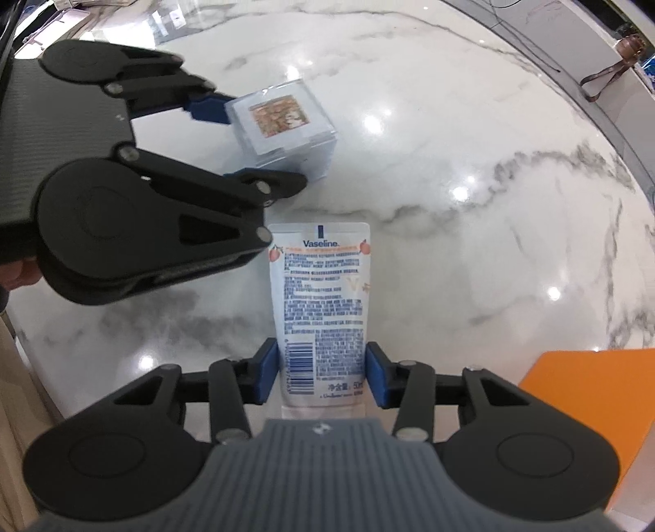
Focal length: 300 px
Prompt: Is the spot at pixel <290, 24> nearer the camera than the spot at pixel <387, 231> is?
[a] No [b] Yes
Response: a

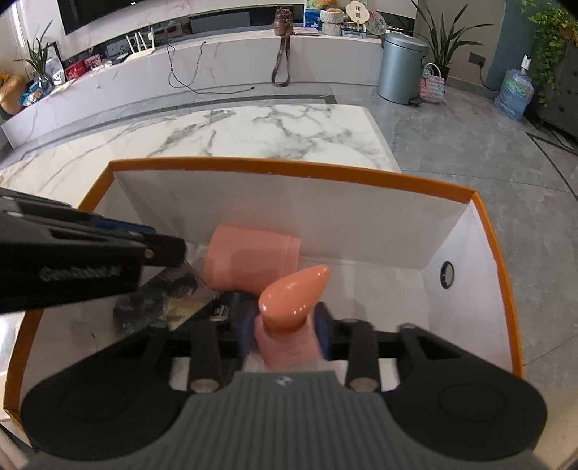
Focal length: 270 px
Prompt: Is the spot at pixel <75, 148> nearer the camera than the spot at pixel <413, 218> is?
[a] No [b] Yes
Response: a

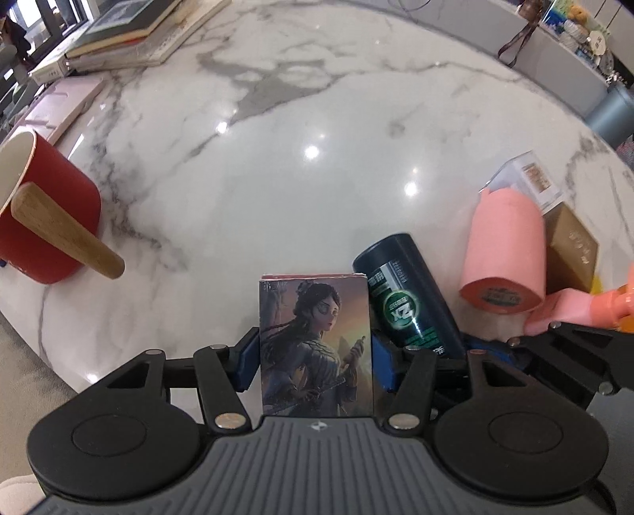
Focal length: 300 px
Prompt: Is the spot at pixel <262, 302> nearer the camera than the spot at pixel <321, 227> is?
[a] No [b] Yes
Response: b

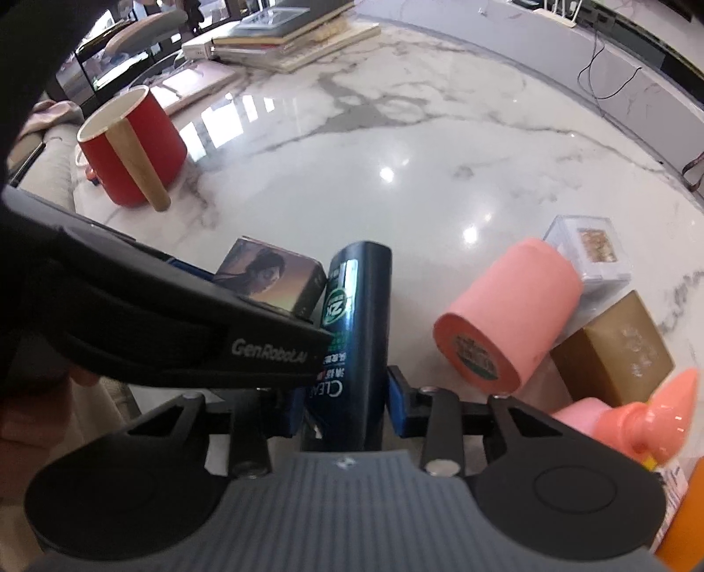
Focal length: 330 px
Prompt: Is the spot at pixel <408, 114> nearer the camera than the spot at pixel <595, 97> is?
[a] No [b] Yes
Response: b

